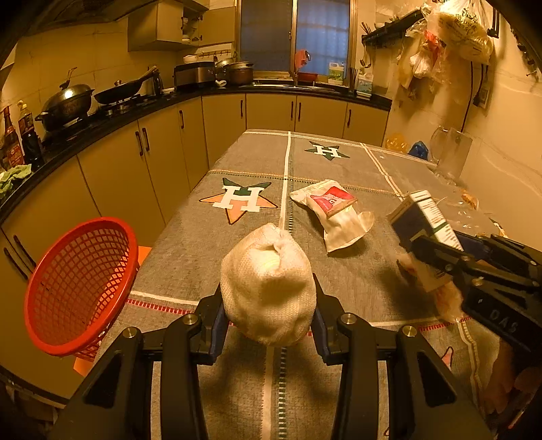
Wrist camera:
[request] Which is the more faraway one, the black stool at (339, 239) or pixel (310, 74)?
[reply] There isn't a black stool in this view.
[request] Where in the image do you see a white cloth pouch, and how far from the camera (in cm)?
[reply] (268, 287), 7 cm
